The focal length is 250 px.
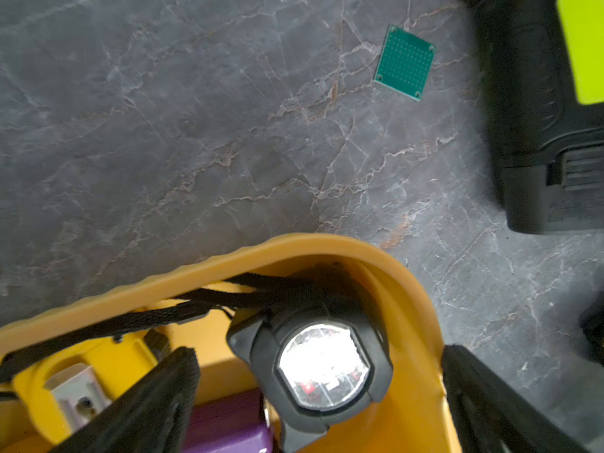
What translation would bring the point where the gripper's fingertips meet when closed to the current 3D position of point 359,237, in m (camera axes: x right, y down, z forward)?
(0.031, -0.043, 0.056)

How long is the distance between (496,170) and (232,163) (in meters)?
0.165

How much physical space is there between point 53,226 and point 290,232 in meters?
0.118

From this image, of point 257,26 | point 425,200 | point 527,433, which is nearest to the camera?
point 527,433

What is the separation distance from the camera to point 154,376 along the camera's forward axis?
0.269 ft

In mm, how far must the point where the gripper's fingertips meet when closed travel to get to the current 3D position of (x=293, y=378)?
21

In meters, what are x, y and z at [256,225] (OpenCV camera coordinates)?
(-0.025, -0.001, 0.143)

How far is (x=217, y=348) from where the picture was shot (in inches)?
5.94

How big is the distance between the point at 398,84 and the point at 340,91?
35mm

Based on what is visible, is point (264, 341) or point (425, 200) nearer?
point (264, 341)

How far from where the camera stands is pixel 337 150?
143 millimetres

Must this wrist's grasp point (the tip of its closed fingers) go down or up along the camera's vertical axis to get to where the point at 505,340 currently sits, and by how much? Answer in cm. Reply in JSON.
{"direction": "down", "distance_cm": 2.8}

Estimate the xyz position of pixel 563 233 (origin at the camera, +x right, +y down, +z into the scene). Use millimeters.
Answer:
(136, 3, 125)

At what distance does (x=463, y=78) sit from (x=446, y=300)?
0.430 feet

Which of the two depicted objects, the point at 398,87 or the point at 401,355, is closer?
the point at 401,355

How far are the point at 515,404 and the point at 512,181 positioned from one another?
11.7 cm

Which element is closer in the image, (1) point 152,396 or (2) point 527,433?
(2) point 527,433

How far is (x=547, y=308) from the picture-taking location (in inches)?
7.00

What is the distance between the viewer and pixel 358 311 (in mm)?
109

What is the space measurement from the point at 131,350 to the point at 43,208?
0.079 meters

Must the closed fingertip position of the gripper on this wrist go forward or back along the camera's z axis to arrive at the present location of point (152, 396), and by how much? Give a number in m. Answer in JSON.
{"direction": "back", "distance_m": 0.018}

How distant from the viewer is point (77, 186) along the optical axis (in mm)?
130

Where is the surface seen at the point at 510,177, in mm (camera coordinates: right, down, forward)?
(117, -26, 136)

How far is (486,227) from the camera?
162mm

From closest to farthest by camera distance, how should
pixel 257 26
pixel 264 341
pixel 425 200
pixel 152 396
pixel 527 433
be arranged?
pixel 527 433
pixel 152 396
pixel 264 341
pixel 257 26
pixel 425 200

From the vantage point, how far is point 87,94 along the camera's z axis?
125 mm

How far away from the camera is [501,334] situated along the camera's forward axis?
0.176 m
